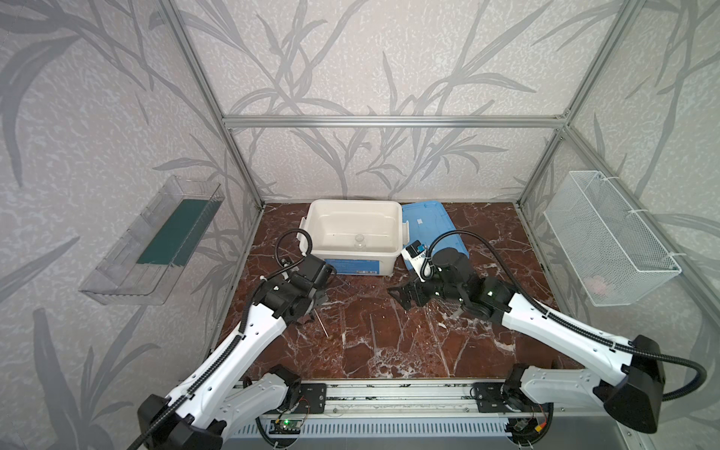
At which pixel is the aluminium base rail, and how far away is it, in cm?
(452, 399), 78.6 cm
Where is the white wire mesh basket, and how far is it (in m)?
(617, 257), 0.642 m
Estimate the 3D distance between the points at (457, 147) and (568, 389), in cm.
82.5
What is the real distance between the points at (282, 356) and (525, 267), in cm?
89.5
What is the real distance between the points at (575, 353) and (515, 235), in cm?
73.0
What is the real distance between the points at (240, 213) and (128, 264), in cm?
53.2
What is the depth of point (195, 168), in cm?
86.8
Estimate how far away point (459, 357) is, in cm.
82.5
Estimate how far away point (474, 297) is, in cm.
53.7
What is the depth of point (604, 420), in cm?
73.9
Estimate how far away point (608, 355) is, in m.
0.420
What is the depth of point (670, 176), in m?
0.652
